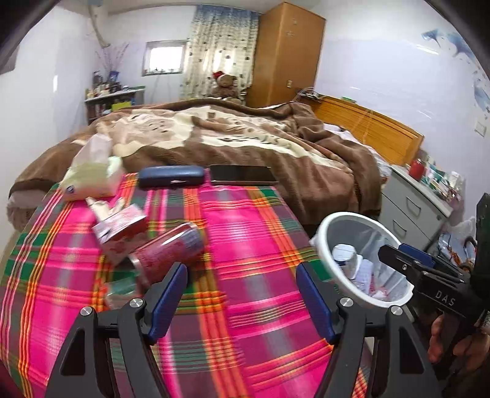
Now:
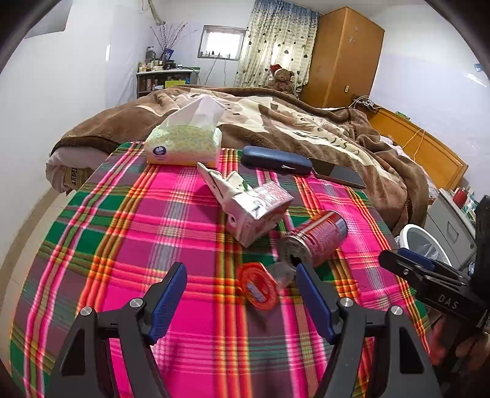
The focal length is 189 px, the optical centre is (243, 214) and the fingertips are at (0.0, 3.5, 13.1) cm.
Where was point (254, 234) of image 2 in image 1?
[115, 254]
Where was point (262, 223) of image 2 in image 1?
[118, 244]
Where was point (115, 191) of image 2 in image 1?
[43, 230]
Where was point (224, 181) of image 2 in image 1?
[99, 211]
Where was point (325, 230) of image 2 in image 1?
[162, 245]
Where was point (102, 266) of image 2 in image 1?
[32, 288]
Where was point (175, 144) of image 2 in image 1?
[80, 182]
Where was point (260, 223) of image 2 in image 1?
[115, 245]
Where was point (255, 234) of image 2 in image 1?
[118, 254]
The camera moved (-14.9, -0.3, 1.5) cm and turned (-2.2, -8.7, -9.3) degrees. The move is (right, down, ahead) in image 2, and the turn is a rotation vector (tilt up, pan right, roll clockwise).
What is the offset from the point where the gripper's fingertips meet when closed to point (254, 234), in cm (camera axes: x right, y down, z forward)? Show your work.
Match in image 1: (115, 254)
Lens distortion: too large to triangulate
Depth ≈ 20.7 cm
Right of the camera = (x - centre x) × depth / focal length = (254 - 243) × 20.7 / 189 = 1.2 cm
Down from the camera = (y - centre y) × depth / focal length = (234 - 214) × 20.7 / 189 = 2.2 cm
From the fingertips = (right, down, depth) - fingertips = (1.2, 2.2, 20.7) - (0.0, 3.5, 13.1) = (1.2, -1.3, 7.6) cm
Would the fingertips close on that exact spot? no
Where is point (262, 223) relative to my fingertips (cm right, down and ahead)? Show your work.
Match in image 1: (118, 244)
Lens distortion: too large to triangulate
Depth ≈ 20.1 cm
Right of the camera = (x - centre x) × depth / focal length = (262 - 243) × 20.1 / 189 = 2.0 cm
Down from the camera = (y - centre y) × depth / focal length = (223 - 214) × 20.1 / 189 = 1.0 cm
From the fingertips = (right, down, depth) - fingertips = (2.0, 1.0, 20.1) - (0.0, 3.5, 13.1) = (2.0, -2.5, 7.0) cm
Would the fingertips close on that exact spot? no
